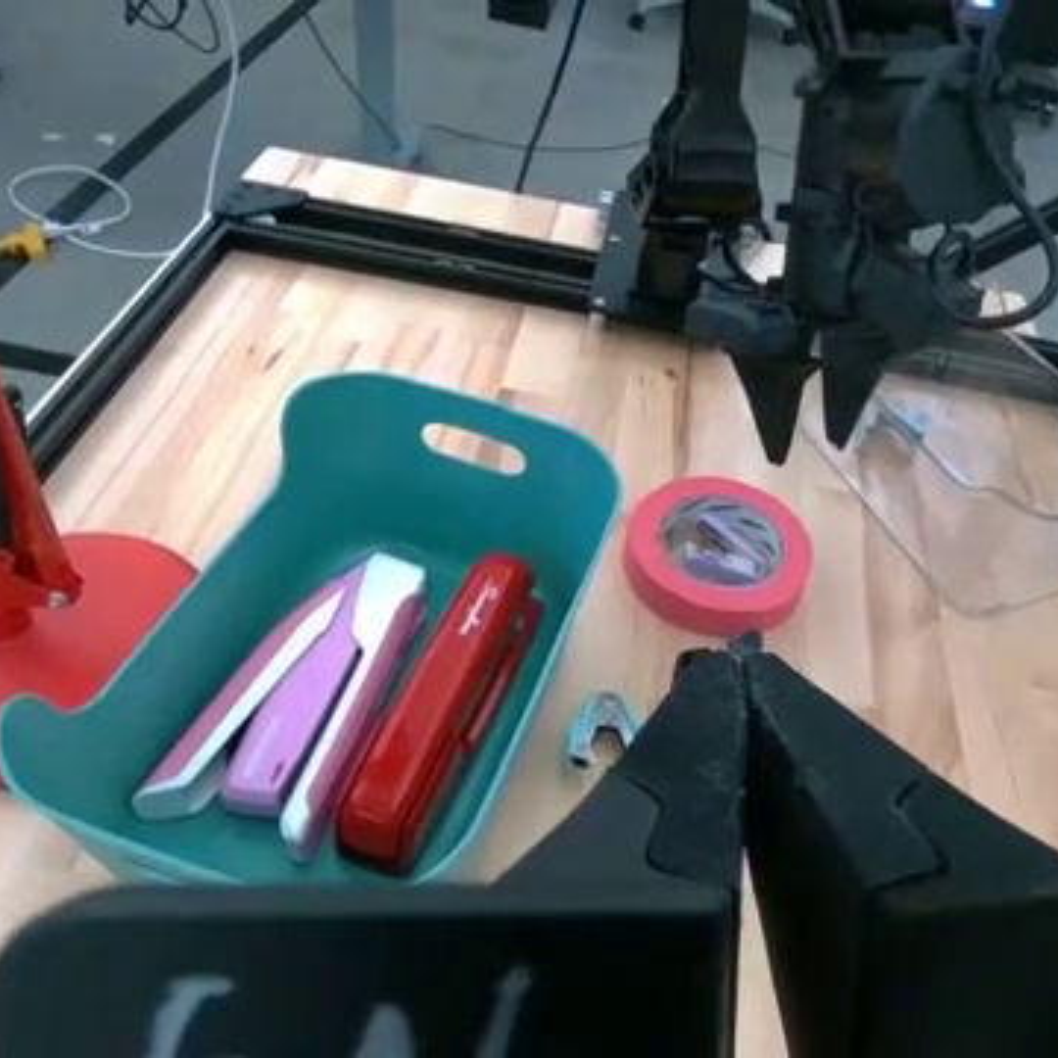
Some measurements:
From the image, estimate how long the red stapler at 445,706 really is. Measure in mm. roughly 169 millimetres
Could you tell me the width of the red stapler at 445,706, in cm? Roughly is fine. roughly 5 centimetres
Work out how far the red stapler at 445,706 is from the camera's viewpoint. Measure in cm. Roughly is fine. roughly 45 centimetres
